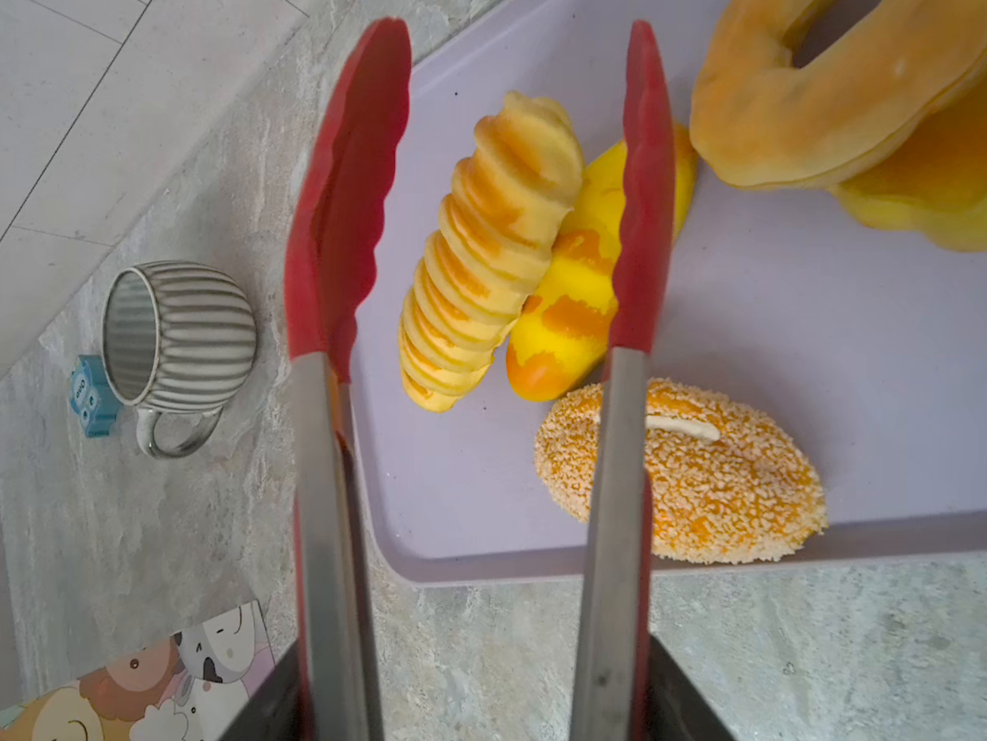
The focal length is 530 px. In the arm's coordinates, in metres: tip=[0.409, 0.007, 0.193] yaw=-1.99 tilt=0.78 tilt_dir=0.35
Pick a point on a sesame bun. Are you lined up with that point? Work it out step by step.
Sesame bun: pixel (711, 482)
Going straight down, the gripper lands at: (465, 667)
Error right in the picture ≈ 0.020 m
Error up in the picture ≈ 0.017 m
Picture right, in the arm's axes = (cos(yaw), sin(yaw)) = (cos(-1.99), sin(-1.99)) = (-0.407, -0.913)
Picture up, in the arm's axes = (-sin(yaw), cos(yaw)) = (0.913, -0.407)
Move = error right × picture right + error up × picture up = 0.020 × (-0.407, -0.913) + 0.017 × (0.913, -0.407) = (0.007, -0.025) m
Target = tip + move = (0.409, 0.007) + (0.007, -0.025) = (0.416, -0.018) m
Distance to move = √(0.007² + (-0.025)²) = 0.026 m
Lined up (within 0.02 m)? 0.026 ≥ 0.02, so no
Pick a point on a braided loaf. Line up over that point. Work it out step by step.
Braided loaf: pixel (489, 248)
Going straight down, the gripper lands at: (465, 667)
Error right in the picture ≈ -0.055 m (as if seen from straight overhead; perspective puts the point's pixel right of the landing spot)
Error up in the picture ≈ 0.098 m
Picture right, in the arm's axes = (cos(yaw), sin(yaw)) = (cos(-1.99), sin(-1.99)) = (-0.407, -0.913)
Picture up, in the arm's axes = (-sin(yaw), cos(yaw)) = (0.913, -0.407)
Move = error right × picture right + error up × picture up = -0.055 × (-0.407, -0.913) + 0.098 × (0.913, -0.407) = (0.112, 0.010) m
Target = tip + move = (0.409, 0.007) + (0.112, 0.010) = (0.521, 0.017) m
Distance to move = √(0.112² + 0.010²) = 0.112 m
Lined up before moving (within 0.02 m)? 0.112 ≥ 0.02, so no
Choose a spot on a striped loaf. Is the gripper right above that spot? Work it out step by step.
Striped loaf: pixel (570, 307)
Going straight down, the gripper lands at: (465, 667)
Error right in the picture ≈ -0.036 m (as if seen from straight overhead; perspective puts the point's pixel right of the landing spot)
Error up in the picture ≈ 0.079 m
Picture right, in the arm's axes = (cos(yaw), sin(yaw)) = (cos(-1.99), sin(-1.99)) = (-0.407, -0.913)
Picture up, in the arm's axes = (-sin(yaw), cos(yaw)) = (0.913, -0.407)
Move = error right × picture right + error up × picture up = -0.036 × (-0.407, -0.913) + 0.079 × (0.913, -0.407) = (0.087, 0.001) m
Target = tip + move = (0.409, 0.007) + (0.087, 0.001) = (0.496, 0.008) m
Distance to move = √(0.087² + 0.001²) = 0.087 m
Lined up (within 0.02 m)? 0.087 ≥ 0.02, so no
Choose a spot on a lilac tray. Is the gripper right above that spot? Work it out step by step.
Lilac tray: pixel (934, 382)
Going straight down, the gripper lands at: (465, 667)
Error right in the picture ≈ 0.086 m
Error up in the picture ≈ 0.048 m
Picture right, in the arm's axes = (cos(yaw), sin(yaw)) = (cos(-1.99), sin(-1.99)) = (-0.407, -0.913)
Picture up, in the arm's axes = (-sin(yaw), cos(yaw)) = (0.913, -0.407)
Move = error right × picture right + error up × picture up = 0.086 × (-0.407, -0.913) + 0.048 × (0.913, -0.407) = (0.009, -0.098) m
Target = tip + move = (0.409, 0.007) + (0.009, -0.098) = (0.418, -0.091) m
Distance to move = √(0.009² + (-0.098)²) = 0.098 m
Lined up (within 0.02 m)? 0.098 ≥ 0.02, so no
